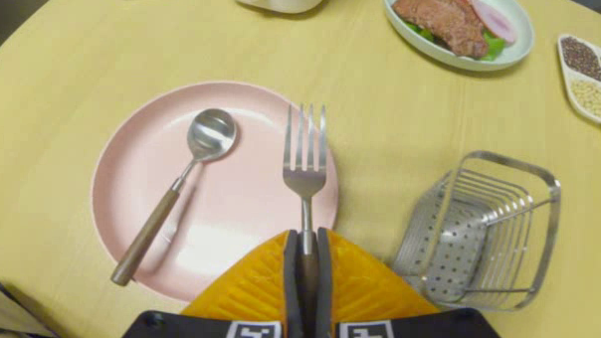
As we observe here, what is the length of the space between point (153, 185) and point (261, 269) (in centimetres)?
19.2

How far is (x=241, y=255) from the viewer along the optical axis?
24.9 centimetres

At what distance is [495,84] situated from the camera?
308mm

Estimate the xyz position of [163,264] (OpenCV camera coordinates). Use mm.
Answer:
(-110, 95, 241)

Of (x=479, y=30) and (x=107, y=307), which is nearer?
(x=107, y=307)

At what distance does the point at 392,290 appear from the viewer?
0.326 feet

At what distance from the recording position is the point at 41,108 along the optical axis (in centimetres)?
32.0

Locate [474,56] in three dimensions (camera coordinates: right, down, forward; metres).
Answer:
(0.179, -0.125, 0.280)

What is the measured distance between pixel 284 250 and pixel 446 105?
25.4cm

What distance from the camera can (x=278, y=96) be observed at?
272 millimetres

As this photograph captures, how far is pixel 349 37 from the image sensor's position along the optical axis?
1.117ft

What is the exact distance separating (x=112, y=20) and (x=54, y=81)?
0.136m

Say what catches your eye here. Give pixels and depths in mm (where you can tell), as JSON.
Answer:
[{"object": "table", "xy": [69, 44], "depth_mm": 361}, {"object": "pink plate", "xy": [137, 152], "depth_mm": 277}, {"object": "wire cutlery holder", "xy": [481, 233]}, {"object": "fork", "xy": [305, 163]}, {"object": "spoon", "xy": [177, 193], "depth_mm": 246}]

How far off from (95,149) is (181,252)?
159mm

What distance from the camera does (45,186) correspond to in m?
0.279

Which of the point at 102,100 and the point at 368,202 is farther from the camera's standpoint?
the point at 102,100

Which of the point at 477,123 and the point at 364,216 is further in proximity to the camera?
the point at 477,123

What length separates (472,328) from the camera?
0.066 m
